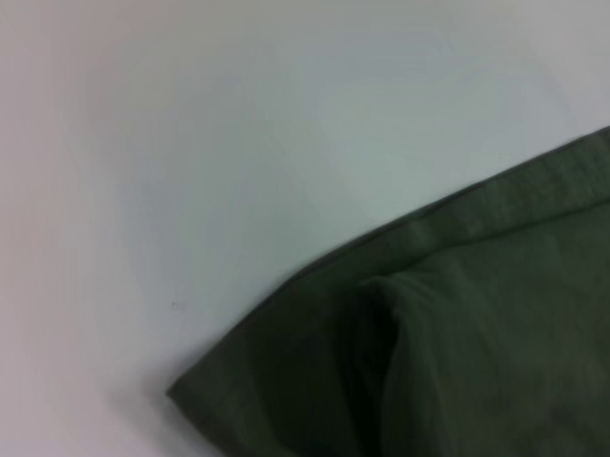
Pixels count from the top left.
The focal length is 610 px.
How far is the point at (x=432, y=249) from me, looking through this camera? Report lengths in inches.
10.7 inches
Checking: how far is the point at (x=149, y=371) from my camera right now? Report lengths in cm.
19.1 centimeters
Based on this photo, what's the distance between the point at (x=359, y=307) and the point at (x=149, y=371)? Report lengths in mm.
81 millimeters
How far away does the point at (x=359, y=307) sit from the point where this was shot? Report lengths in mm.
229 millimeters
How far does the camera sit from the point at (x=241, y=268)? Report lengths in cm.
22.6 centimeters
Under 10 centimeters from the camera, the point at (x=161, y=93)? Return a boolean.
false
